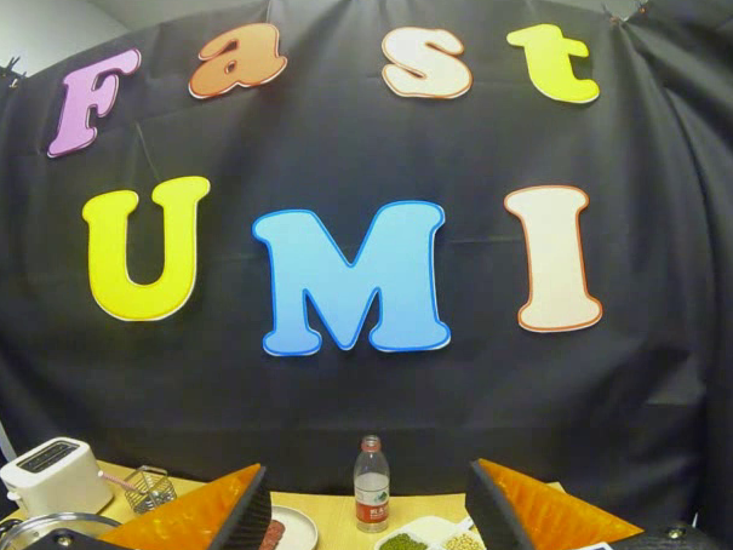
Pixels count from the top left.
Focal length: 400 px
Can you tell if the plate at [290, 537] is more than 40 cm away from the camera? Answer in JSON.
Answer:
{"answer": true}
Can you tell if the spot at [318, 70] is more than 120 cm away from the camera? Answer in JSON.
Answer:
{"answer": false}
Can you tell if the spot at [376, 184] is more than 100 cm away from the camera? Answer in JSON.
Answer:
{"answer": false}
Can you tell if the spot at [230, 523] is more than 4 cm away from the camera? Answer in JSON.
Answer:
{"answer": true}
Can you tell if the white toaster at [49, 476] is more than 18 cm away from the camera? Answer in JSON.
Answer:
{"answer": true}
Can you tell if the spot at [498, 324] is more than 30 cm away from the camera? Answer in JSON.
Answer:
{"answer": true}
